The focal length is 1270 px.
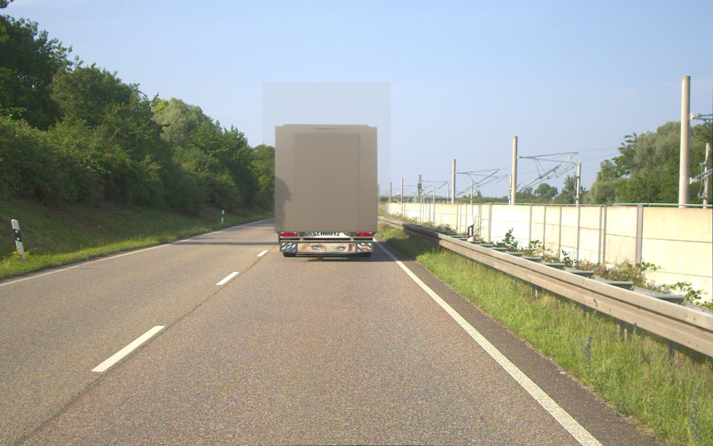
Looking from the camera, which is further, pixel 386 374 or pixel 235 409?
pixel 386 374

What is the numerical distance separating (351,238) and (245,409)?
73.1 feet

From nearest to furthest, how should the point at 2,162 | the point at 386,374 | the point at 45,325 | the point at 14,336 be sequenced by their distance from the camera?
1. the point at 386,374
2. the point at 14,336
3. the point at 45,325
4. the point at 2,162

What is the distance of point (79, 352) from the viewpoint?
12431 mm

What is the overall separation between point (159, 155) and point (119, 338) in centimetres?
6203

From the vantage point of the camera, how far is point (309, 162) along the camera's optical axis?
30877 millimetres

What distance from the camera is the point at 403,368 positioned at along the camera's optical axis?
460 inches

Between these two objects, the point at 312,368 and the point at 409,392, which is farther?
the point at 312,368

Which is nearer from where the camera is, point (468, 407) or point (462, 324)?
point (468, 407)

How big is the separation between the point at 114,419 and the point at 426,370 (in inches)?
135

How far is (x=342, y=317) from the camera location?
16.5m

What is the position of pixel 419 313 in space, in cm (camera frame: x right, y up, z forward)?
(89, -128, 1727)

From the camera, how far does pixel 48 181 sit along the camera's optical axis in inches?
1968

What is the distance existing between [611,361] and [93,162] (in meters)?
50.6

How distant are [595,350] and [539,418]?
322 centimetres

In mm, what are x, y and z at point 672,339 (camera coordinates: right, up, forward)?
(3015, -1134, 12062)

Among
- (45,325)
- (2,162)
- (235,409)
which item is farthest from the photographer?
(2,162)

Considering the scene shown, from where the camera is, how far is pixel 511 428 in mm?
8601

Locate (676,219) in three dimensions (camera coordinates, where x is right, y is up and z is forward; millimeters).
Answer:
(10004, -27, 39508)

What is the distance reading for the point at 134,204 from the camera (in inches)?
2647

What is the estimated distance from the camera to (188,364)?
11.8 m

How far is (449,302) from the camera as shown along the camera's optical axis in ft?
61.8

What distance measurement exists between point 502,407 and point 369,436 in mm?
1525
